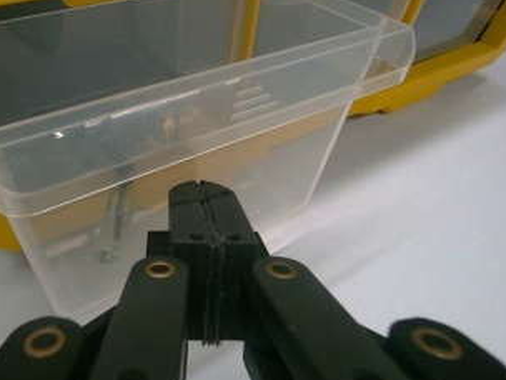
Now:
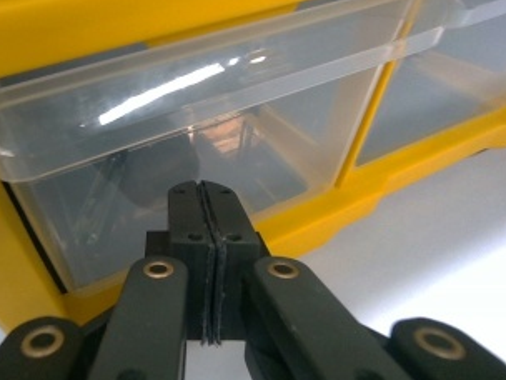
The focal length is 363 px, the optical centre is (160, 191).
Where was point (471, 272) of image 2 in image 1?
[332, 198]
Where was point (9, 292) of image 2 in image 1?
out of view
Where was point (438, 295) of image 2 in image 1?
[306, 213]
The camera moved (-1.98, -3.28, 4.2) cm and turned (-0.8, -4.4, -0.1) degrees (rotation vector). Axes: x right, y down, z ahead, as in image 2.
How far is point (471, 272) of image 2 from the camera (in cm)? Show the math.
Same point in image 1: (332, 198)
Lens distortion: small
Corrected for the turn = (332, 198) rotated by (0.8, 4.4, 0.1) degrees = (367, 193)
Shift in x = 367 - 471 = -104 px
Pixels from centre = 367 - 160 = 207 px
Depth = (focal length × move right - pixels from centre × move ahead) / shift = (363 × (-1.98) - 207 × 4.2) / (-104) = (-718.74 - 869.4) / (-104) = -1588.14 / (-104) = 15.3 cm
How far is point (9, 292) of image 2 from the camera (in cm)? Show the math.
Same point in image 1: out of view, so can't triangulate
Depth by eye ≈ 9.1 cm
